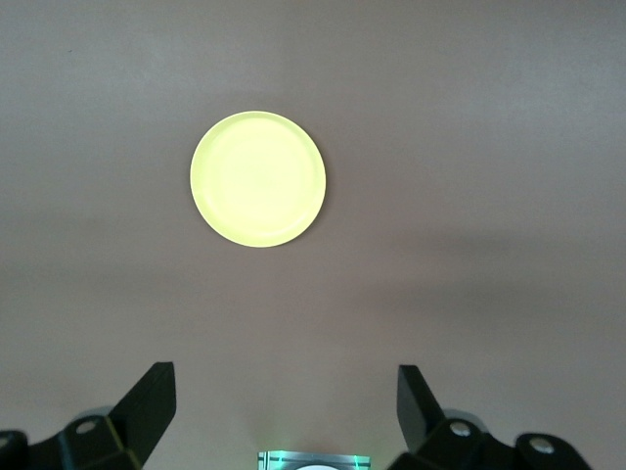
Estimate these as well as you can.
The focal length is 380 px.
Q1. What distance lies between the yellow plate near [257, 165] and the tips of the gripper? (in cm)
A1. Distance is 40.2 cm.

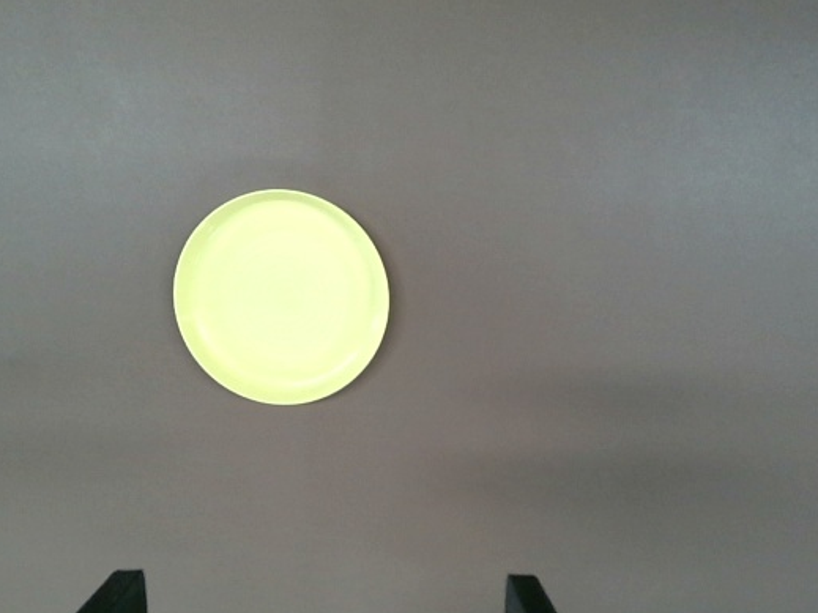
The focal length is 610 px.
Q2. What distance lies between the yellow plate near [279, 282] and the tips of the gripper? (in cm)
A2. Distance is 40.1 cm.

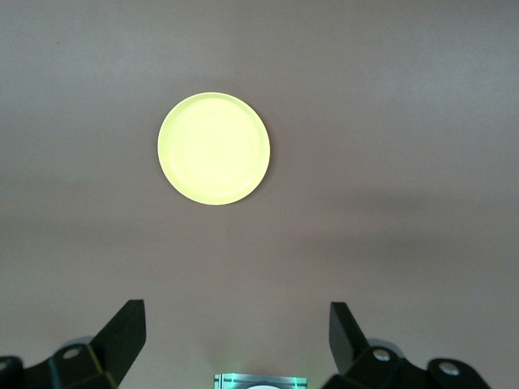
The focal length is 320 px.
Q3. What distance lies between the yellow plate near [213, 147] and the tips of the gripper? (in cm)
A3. Distance is 39.9 cm.

